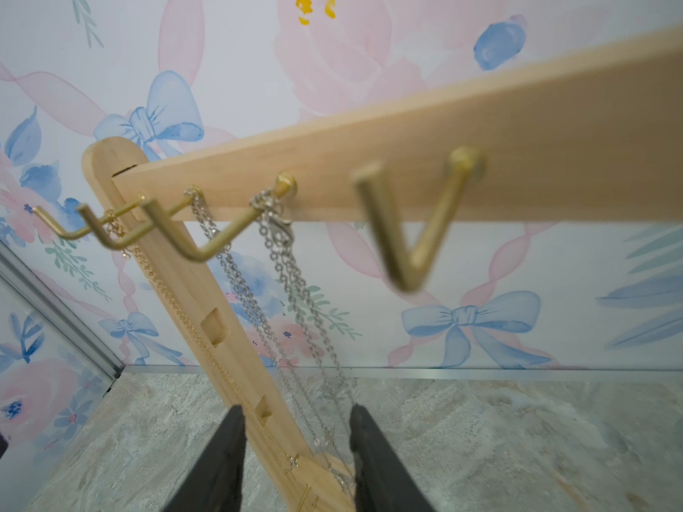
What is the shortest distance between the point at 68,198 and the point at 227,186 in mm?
427

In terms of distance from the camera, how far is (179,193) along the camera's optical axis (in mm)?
100

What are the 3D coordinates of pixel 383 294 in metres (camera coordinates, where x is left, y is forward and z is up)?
(-0.049, 0.369, -0.045)

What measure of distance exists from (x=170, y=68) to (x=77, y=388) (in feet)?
2.049

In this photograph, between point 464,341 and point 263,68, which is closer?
point 263,68

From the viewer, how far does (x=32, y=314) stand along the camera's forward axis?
455 millimetres

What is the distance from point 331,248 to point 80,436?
0.554 meters

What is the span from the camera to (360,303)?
15.02 inches

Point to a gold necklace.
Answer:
(176, 310)

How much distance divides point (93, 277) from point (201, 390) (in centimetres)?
25.5

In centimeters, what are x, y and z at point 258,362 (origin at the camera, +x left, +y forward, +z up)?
(6.4, 21.1, -7.5)

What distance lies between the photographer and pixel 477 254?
0.321 m

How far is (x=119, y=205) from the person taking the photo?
12.2 cm

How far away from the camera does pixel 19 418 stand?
1.393 feet

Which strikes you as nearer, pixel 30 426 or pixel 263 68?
pixel 263 68

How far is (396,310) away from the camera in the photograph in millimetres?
380

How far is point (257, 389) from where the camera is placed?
0.212m
